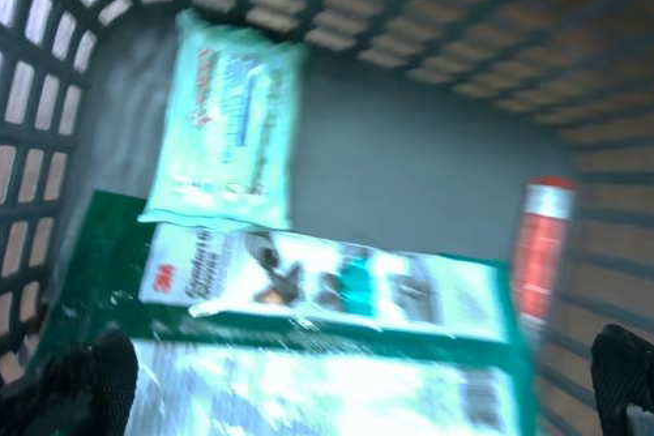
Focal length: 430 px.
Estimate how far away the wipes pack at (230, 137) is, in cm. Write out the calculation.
Real span ≈ 12.1 cm
Endpoints: (213, 228), (252, 30)
Apparent span = √((252 - 213)² + (228 - 30)²) = 202 px
Depth = focal length × real span / apparent span = 430 × 12.1 / 202 = 25.8 cm
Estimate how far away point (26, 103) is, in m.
0.18
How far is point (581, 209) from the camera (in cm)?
34.1
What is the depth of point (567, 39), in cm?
21.3
